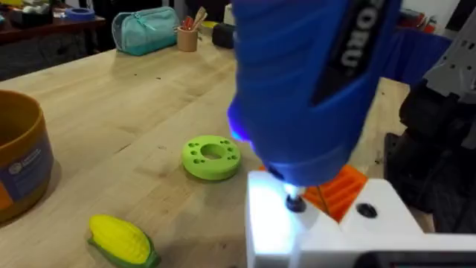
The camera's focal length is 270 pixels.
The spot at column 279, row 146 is 23.0 cm above the table.
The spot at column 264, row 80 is 24.8 cm above the table.
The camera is 27.4 cm above the table.
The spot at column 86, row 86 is 0.0 cm above the table.
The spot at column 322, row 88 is 25.0 cm above the table.
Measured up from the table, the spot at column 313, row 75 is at 25.3 cm.
